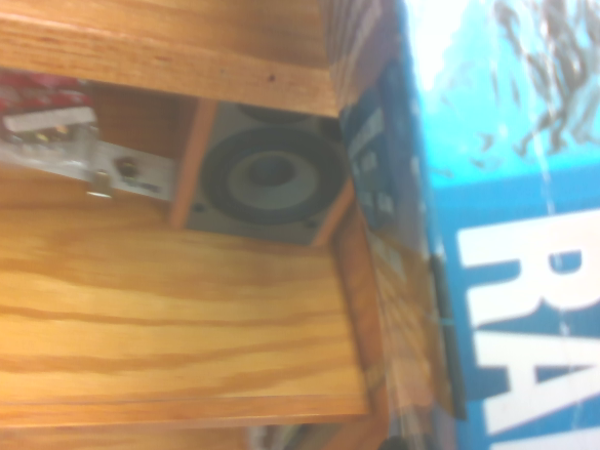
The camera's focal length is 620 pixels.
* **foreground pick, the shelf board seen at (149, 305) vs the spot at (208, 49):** spot at (208, 49)
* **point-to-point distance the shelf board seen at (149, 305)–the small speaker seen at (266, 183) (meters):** 0.13
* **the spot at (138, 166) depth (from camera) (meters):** 0.51
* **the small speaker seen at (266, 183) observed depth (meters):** 0.45
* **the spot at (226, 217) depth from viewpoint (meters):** 0.48
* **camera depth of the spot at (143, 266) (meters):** 0.48
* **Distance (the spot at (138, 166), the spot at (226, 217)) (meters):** 0.09
